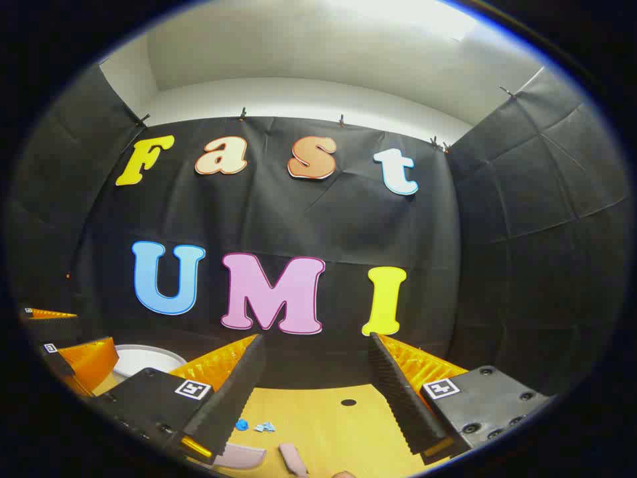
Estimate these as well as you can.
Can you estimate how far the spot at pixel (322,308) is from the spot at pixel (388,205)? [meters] 0.503 meters
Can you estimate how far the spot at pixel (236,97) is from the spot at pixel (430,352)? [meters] 1.768 meters
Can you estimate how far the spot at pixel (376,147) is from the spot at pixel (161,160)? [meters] 0.988 meters
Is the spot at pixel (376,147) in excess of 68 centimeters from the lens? Yes
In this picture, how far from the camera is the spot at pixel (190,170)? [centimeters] 66.3 centimeters
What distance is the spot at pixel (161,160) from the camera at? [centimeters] 64.1 centimeters
